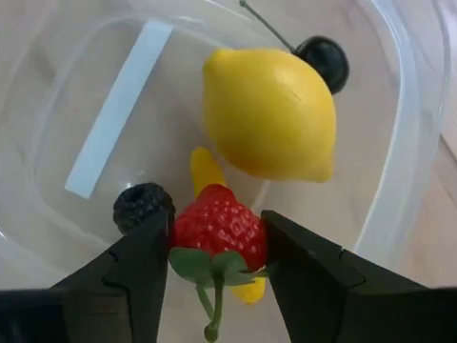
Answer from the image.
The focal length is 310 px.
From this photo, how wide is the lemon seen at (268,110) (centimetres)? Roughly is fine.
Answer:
4 cm
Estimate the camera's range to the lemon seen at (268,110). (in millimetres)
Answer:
98 mm
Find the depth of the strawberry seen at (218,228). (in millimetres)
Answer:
91 mm
